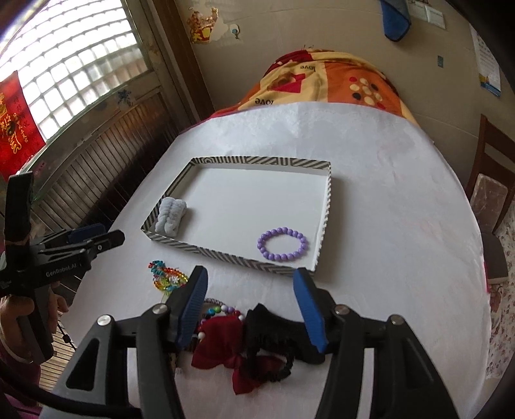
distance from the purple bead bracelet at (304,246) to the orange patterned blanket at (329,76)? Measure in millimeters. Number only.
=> 560
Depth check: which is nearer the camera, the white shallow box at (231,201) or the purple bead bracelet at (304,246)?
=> purple bead bracelet
